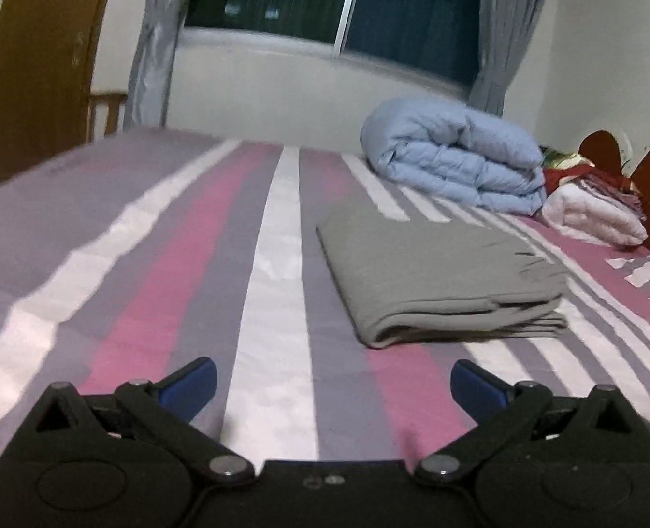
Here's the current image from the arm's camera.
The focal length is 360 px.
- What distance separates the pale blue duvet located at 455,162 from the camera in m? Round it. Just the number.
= 0.92
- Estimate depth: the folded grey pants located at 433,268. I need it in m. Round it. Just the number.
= 0.35
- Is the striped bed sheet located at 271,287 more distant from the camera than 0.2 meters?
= Yes.
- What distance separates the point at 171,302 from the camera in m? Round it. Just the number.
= 0.28
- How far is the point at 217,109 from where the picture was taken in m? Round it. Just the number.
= 1.57
